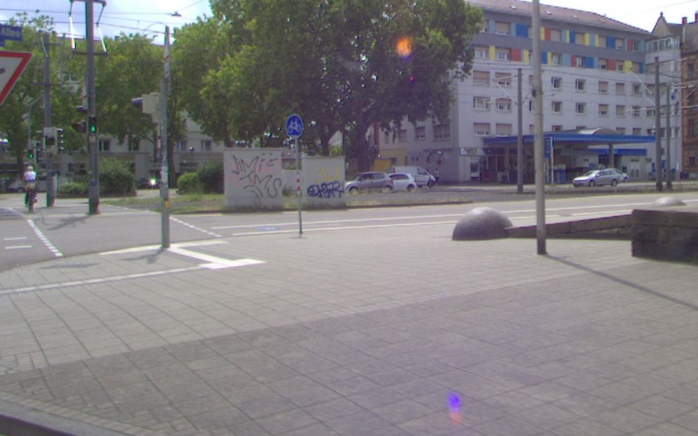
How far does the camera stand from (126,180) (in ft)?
166

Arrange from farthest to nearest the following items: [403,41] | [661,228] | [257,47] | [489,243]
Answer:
[257,47] > [403,41] > [489,243] > [661,228]

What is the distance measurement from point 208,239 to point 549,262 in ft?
32.1

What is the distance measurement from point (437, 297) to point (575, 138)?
219 feet

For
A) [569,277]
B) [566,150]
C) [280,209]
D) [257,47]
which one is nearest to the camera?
[569,277]

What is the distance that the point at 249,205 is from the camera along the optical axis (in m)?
26.1

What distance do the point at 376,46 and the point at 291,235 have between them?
48539 mm

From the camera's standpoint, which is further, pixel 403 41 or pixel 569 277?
pixel 403 41

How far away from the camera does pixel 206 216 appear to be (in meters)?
23.7

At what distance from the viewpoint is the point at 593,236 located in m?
12.2

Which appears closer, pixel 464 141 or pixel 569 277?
pixel 569 277

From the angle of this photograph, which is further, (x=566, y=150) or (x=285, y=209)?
(x=566, y=150)

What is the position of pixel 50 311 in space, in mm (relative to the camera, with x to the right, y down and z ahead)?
(-3156, 948, 8000)

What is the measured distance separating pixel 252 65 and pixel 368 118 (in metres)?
12.2

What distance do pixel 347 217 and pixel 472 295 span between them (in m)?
16.3

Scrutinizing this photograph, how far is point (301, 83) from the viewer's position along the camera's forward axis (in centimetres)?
5500

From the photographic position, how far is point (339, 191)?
89.9 feet

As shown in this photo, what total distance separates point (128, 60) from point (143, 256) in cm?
6775

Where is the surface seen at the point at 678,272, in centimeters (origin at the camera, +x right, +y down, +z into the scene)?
(395, 63, 816)

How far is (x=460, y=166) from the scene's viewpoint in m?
77.0

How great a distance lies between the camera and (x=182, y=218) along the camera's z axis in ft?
75.0

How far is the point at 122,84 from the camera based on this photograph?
76.7 metres

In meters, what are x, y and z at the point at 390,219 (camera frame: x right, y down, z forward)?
(1.39, 0.03, 22.86)
